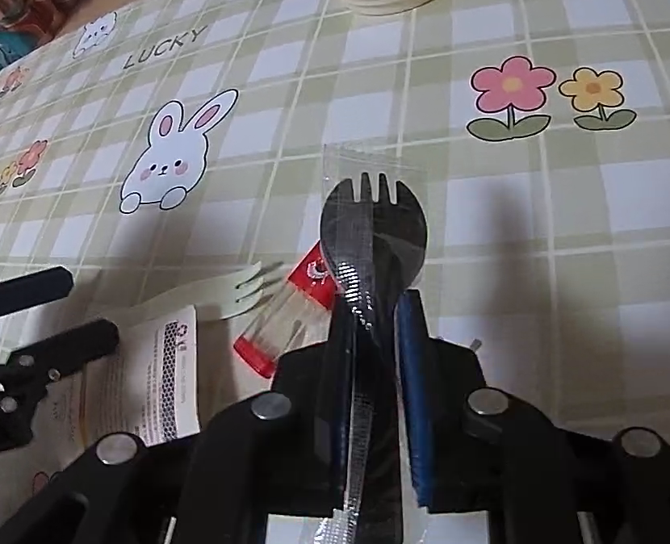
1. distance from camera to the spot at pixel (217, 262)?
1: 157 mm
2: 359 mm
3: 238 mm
3
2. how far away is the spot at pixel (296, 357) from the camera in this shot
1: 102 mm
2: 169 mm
1
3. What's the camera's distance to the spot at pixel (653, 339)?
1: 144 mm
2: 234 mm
1
